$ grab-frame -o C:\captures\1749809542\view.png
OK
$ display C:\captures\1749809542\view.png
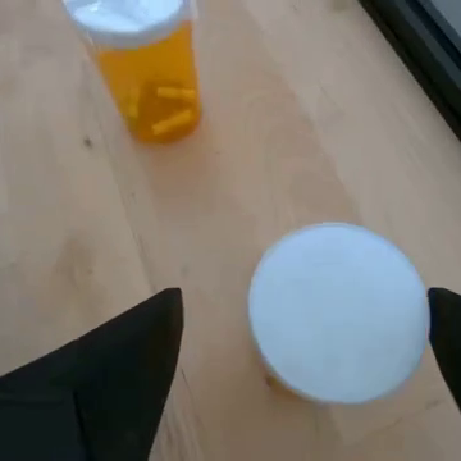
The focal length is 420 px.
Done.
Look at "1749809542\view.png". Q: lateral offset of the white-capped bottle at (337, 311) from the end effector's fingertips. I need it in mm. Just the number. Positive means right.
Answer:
+7
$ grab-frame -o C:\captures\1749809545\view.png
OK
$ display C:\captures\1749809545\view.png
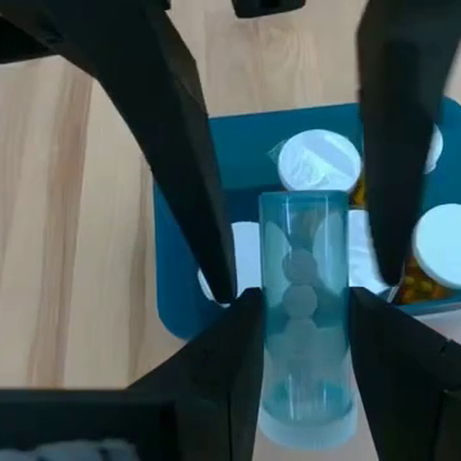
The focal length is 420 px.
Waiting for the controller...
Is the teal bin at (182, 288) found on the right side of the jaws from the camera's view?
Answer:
No
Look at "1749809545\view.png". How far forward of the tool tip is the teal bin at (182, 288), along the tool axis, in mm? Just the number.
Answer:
86
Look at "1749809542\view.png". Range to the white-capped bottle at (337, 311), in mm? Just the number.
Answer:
100
